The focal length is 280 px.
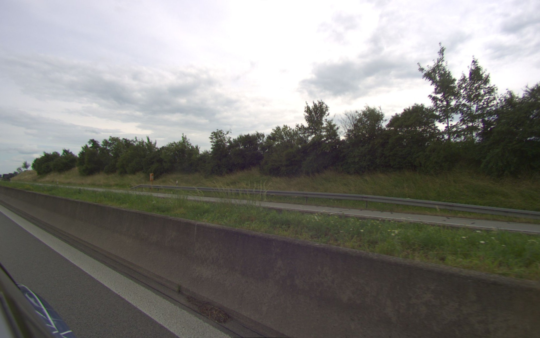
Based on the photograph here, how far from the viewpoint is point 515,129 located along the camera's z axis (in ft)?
51.7

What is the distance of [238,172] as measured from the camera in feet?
107

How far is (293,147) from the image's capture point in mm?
29611

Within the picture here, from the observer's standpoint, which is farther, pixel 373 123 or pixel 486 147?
pixel 373 123

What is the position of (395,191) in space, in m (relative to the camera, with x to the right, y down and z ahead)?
(8.56, 1.52, 18.52)

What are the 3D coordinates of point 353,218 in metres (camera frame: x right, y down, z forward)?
(3.56, 1.98, 11.38)

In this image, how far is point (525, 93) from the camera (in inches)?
643

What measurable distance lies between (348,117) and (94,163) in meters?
60.2

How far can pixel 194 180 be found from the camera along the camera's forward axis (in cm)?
3612

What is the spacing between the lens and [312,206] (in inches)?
679

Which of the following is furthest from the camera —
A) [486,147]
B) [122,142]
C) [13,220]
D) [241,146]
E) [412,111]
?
[122,142]

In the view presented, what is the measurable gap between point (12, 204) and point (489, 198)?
2436 centimetres

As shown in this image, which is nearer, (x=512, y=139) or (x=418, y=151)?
(x=512, y=139)

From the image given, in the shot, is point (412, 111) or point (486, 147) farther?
point (412, 111)

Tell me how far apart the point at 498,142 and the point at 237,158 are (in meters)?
22.8

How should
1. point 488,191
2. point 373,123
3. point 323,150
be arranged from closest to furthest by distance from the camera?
point 488,191, point 373,123, point 323,150

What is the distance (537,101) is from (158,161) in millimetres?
42669

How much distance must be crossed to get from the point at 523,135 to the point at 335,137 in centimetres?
1278

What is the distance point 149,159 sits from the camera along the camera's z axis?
44754 millimetres

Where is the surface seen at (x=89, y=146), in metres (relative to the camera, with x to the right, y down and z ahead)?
(-40.90, -4.79, 65.16)

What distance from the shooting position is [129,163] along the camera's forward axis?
170 feet

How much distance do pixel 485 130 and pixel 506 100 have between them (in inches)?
92.5

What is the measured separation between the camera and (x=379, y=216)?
1221cm
